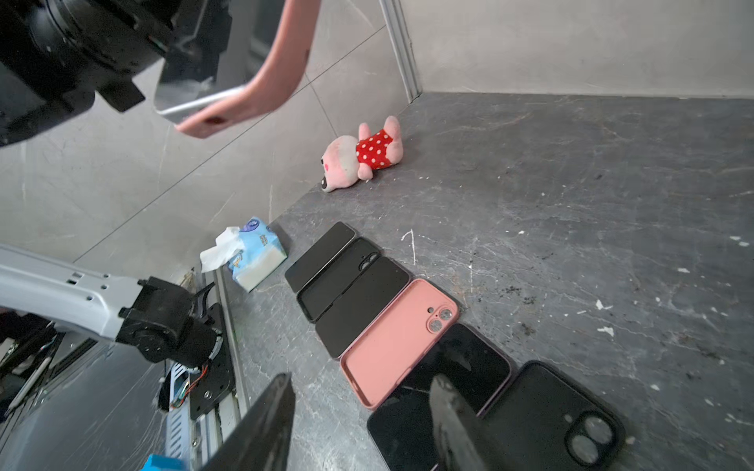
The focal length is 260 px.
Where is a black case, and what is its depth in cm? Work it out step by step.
Position in the image: (315, 298)
Edge pixels: (303, 311), (370, 242)
Apparent size = sqrt((370 - 303)^2 + (311 - 242)^2) = 96 px
Actual size ≈ 15.1 cm
Distance from the camera = focal length * actual size / apparent size = 260 * 15.1 / 96 = 40.9 cm
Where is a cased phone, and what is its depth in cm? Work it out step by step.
Position in the image: (328, 246)
Edge pixels: (289, 284), (348, 226)
Apparent size = sqrt((348 - 289)^2 + (284 - 226)^2) = 83 px
Actual size ≈ 14.7 cm
Distance from the camera = focal length * actual size / apparent size = 260 * 14.7 / 83 = 46.0 cm
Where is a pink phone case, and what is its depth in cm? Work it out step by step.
Position in the image: (391, 345)
Edge pixels: (352, 389), (440, 291)
Apparent size = sqrt((440 - 352)^2 + (389 - 291)^2) = 132 px
Actual size ≈ 15.3 cm
Distance from the camera = focal length * actual size / apparent size = 260 * 15.3 / 132 = 30.1 cm
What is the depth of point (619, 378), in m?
0.217
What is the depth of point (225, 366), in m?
0.412
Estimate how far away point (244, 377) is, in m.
0.393
